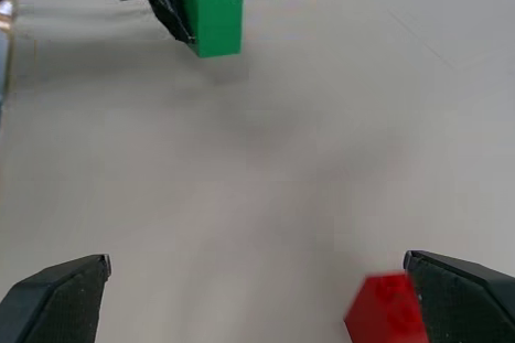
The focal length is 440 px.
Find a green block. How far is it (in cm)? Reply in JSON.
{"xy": [213, 2], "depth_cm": 32.1}
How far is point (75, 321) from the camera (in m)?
0.081
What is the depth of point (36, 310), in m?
0.068
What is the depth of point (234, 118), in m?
0.323
